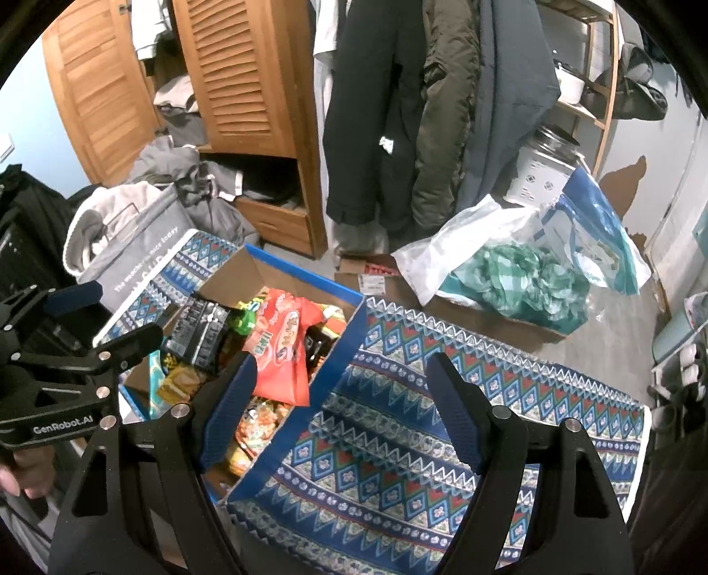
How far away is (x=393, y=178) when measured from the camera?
53.2cm

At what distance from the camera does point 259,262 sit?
42.8 centimetres

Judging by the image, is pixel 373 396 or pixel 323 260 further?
pixel 323 260

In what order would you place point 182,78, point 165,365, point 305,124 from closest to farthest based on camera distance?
point 165,365 < point 305,124 < point 182,78

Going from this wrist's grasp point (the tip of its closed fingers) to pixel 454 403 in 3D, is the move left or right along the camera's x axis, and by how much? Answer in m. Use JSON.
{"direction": "right", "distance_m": 0.038}

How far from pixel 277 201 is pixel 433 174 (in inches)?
30.57

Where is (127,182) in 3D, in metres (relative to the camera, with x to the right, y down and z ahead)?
(-0.752, -0.363, 0.684)

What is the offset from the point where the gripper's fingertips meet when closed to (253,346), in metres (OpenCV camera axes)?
(-0.099, 0.029, 0.155)

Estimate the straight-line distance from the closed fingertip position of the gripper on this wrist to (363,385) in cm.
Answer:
24.8

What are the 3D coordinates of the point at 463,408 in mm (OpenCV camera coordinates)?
(40, 40, 78)

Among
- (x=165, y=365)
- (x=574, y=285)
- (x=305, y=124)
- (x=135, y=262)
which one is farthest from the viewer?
(x=305, y=124)

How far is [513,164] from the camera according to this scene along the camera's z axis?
484 mm

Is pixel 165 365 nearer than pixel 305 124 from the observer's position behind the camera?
Yes

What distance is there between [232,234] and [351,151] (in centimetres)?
59.4

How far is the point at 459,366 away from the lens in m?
0.37

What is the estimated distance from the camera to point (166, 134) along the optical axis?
869 mm

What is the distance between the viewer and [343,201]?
1.916 ft

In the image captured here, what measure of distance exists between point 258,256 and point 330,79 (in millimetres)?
415

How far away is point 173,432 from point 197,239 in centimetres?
61.8

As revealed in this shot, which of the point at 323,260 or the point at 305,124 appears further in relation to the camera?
the point at 323,260

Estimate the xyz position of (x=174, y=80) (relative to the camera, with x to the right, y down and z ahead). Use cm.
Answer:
(-69.5, -85.0, 72.3)

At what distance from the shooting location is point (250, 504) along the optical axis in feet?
0.86

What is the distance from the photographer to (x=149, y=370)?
31.2cm

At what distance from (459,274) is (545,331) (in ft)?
0.80

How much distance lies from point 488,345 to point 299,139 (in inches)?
25.56

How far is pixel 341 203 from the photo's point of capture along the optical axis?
588mm

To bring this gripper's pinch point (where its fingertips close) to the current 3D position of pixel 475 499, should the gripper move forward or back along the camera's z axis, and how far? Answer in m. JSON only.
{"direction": "back", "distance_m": 0.085}
